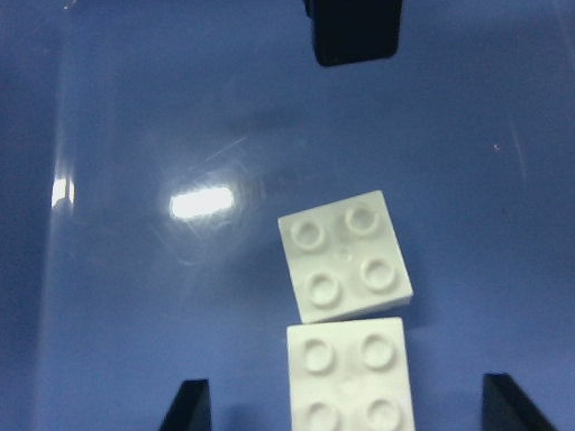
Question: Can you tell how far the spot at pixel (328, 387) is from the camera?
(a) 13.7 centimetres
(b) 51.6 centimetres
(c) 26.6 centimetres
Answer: a

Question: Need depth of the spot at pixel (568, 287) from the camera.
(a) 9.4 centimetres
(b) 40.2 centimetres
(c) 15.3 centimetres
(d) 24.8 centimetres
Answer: c

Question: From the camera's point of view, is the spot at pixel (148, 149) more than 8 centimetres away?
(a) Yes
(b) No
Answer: a

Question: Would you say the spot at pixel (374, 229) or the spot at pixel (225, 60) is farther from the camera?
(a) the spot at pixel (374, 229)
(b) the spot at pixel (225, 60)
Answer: b

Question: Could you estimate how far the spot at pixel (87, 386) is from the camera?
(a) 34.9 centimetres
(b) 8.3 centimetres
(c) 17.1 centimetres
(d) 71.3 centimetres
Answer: c

